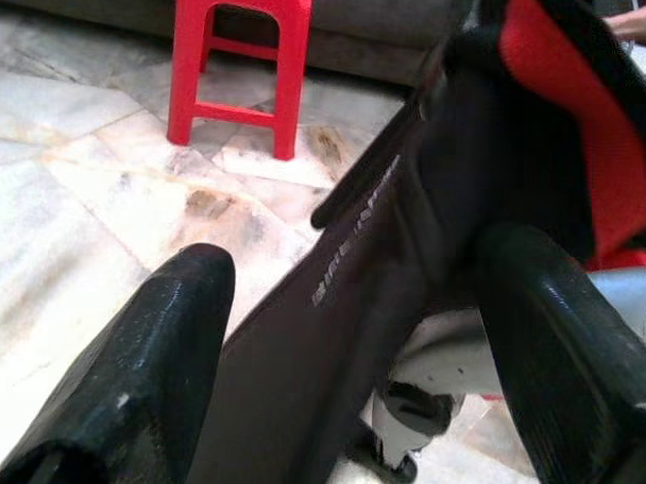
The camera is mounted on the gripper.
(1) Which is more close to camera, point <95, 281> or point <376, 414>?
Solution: Point <376, 414>
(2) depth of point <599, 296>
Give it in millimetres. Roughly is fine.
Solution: 69 mm
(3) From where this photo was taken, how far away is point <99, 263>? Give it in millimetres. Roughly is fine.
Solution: 870 mm
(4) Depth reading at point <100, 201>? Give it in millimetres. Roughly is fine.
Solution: 951 mm
